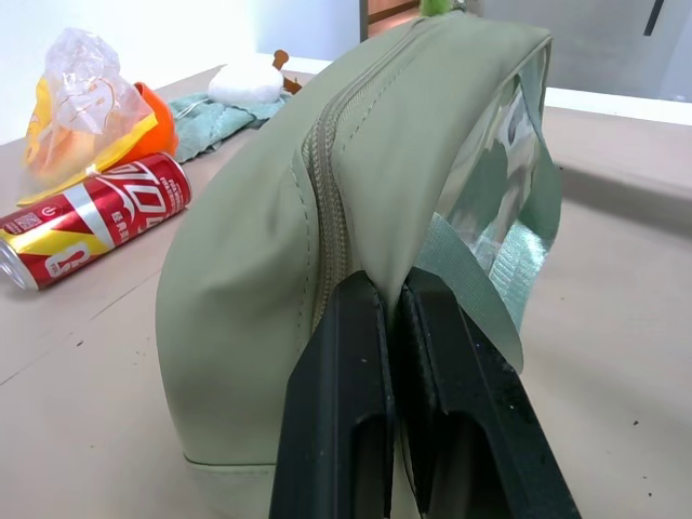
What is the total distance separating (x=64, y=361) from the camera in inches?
9.81

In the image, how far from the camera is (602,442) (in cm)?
20.2

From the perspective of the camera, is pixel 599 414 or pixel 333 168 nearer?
pixel 333 168

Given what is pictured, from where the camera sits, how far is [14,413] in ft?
0.726

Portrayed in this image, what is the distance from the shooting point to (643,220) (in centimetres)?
34.5

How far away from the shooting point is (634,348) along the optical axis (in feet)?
0.800

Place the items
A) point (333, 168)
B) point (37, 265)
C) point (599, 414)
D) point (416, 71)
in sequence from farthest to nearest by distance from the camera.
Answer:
point (37, 265) > point (599, 414) > point (416, 71) > point (333, 168)

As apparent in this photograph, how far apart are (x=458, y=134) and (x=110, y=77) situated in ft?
1.035

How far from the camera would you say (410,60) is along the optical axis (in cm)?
13.0

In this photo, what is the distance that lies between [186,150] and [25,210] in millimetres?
180

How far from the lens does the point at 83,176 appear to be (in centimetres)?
32.7

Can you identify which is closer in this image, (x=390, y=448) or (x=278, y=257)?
(x=390, y=448)

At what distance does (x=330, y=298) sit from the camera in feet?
0.255

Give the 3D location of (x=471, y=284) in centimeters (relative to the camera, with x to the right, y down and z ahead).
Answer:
(3.3, 0.6, 11.2)

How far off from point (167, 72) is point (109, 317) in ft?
1.816

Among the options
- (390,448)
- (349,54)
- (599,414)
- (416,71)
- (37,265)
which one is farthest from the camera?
(37,265)

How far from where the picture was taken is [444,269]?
104mm

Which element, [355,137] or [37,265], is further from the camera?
[37,265]

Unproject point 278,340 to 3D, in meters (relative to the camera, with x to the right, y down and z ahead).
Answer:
(-0.017, 0.020, 0.106)

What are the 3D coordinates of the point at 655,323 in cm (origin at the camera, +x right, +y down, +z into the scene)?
(18.9, 3.9, 25.8)

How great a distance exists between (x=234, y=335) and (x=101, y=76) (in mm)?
304

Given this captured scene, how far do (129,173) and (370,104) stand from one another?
28.1 centimetres

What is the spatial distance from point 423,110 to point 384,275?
0.153ft
